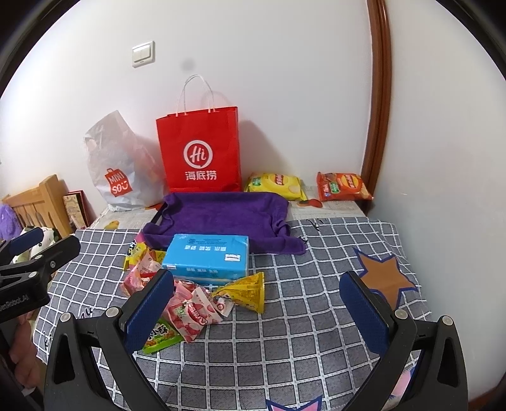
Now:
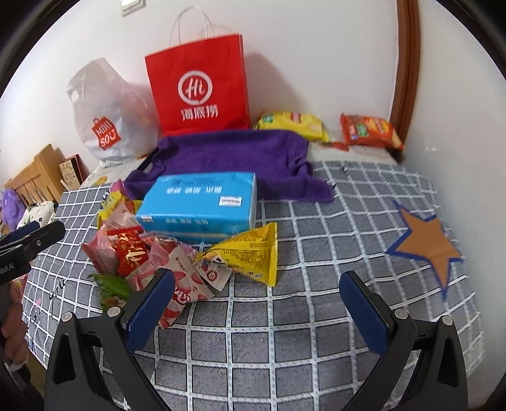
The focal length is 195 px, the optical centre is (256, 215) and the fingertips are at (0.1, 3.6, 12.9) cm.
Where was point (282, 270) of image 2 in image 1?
[267, 302]
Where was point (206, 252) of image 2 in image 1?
[218, 291]
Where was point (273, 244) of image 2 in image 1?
[261, 286]
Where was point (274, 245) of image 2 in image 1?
[262, 286]
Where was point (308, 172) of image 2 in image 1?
[286, 232]
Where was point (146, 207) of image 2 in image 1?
[169, 258]
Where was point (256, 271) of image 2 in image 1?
[250, 303]
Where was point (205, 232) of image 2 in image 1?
[214, 277]
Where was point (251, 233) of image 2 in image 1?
[246, 279]
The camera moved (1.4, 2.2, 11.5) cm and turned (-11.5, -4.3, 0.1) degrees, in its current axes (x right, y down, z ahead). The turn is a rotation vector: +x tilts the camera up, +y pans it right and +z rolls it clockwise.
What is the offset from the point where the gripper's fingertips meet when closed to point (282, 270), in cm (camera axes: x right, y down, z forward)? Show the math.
In image 1: (267, 302)
Lens distortion: too large to triangulate
Depth ≈ 22.3 cm
Right of the camera ≈ 3.0 cm
Down from the camera ≈ 6.5 cm
Offset = (right, down, depth) - fingertips = (3.0, 6.5, 22.3) - (0.1, 3.6, 12.9) = (2.9, 2.9, 9.4) cm
If I closed now, would that point be between the fingertips? no
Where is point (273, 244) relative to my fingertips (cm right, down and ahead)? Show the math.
In image 1: (261, 286)
Lens distortion: small
Corrected for the turn = (261, 286) rotated by (11.5, 4.3, -0.1) degrees = (275, 244)
Shift in x = 275 - 273 = 2 px, too small to triangulate
Depth ≈ 20.6 cm
Right of the camera = (x - centre x) * depth / focal length = (273 - 256) * 20.6 / 195 = 1.8 cm
Down from the camera = (y - centre y) * depth / focal length = (244 - 215) * 20.6 / 195 = 3.1 cm
Offset = (right, down, depth) - fingertips = (1.8, 3.1, 20.6) - (0.1, 3.6, 12.9) = (1.7, -0.5, 7.7) cm
If I closed now, would that point be between the fingertips? no
